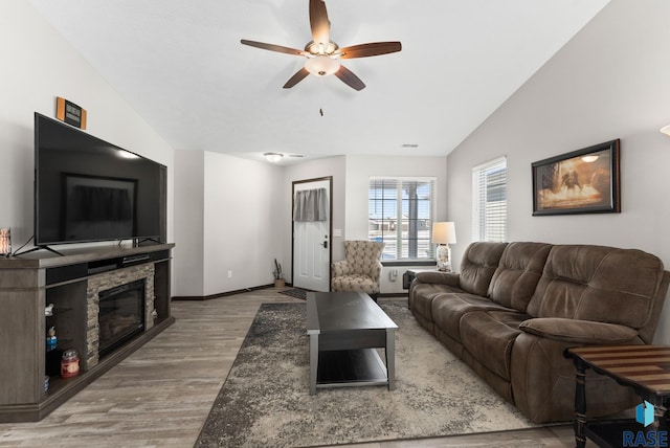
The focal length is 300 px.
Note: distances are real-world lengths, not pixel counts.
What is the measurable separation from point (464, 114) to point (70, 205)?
4.32 meters

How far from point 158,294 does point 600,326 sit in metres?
4.21

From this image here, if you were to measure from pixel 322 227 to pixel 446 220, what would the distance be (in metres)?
2.16

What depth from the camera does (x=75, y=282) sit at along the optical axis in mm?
2270

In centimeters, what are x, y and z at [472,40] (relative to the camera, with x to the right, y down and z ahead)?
(127, -170, 277)

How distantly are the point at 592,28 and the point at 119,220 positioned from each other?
4560mm

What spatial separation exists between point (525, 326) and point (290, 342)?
2151 mm

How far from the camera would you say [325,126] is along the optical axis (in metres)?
4.22

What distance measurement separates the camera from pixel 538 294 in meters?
2.56

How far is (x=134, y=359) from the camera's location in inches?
108

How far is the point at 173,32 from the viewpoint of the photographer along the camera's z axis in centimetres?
260

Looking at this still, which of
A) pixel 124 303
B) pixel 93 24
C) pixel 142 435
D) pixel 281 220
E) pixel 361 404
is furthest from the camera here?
pixel 281 220

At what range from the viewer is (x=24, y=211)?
2283 mm

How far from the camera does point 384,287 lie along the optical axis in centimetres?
508

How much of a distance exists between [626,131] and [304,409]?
315cm

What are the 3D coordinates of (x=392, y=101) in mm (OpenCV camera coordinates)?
(701, -1511, 3676)

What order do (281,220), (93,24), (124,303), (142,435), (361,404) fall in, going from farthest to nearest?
(281,220) → (124,303) → (93,24) → (361,404) → (142,435)

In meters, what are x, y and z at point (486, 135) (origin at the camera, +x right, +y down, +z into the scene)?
(2.08, -1.21, 4.11)

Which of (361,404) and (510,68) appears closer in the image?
(361,404)

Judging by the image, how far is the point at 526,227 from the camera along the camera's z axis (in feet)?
11.1

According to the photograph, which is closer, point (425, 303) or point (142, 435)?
point (142, 435)

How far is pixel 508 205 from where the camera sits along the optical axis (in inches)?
146

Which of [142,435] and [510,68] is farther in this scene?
[510,68]
